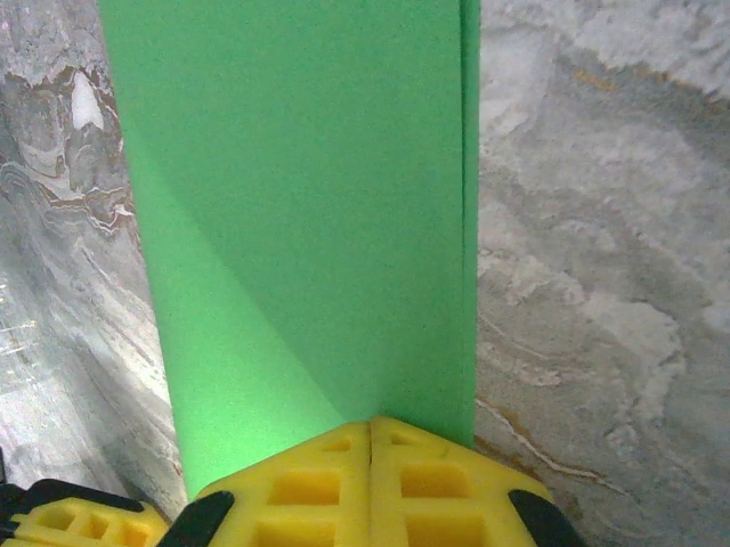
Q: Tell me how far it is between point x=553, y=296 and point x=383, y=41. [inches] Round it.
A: 2 inches
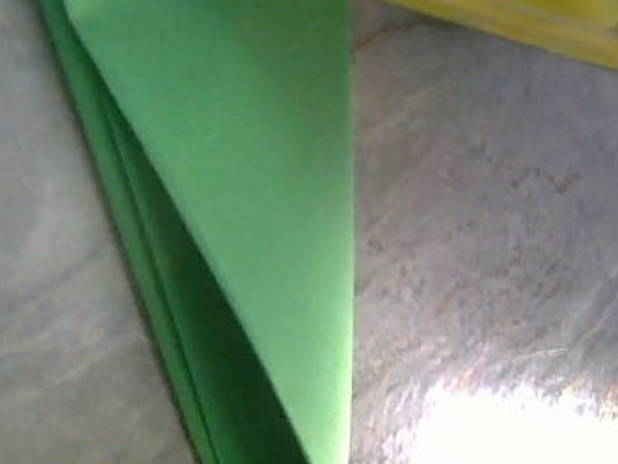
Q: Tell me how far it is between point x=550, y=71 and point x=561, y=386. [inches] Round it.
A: 3 inches
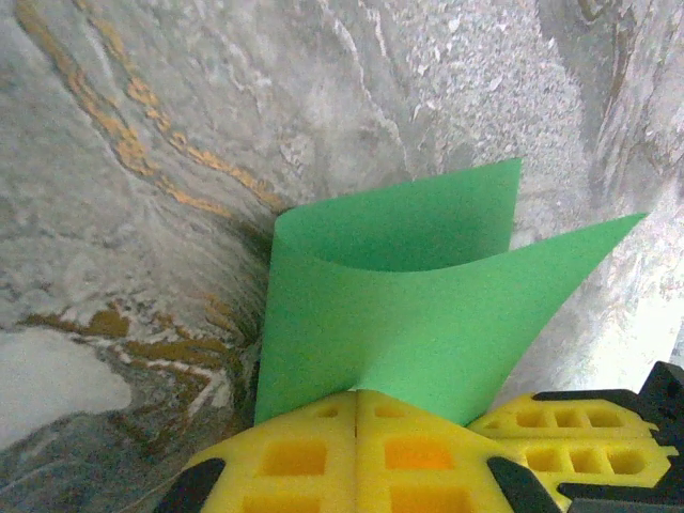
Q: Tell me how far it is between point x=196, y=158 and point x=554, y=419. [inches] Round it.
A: 6 inches
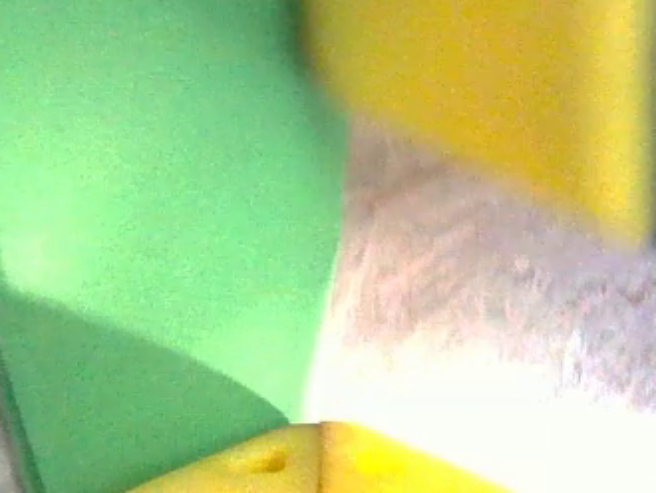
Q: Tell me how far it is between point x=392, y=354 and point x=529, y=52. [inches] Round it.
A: 2 inches
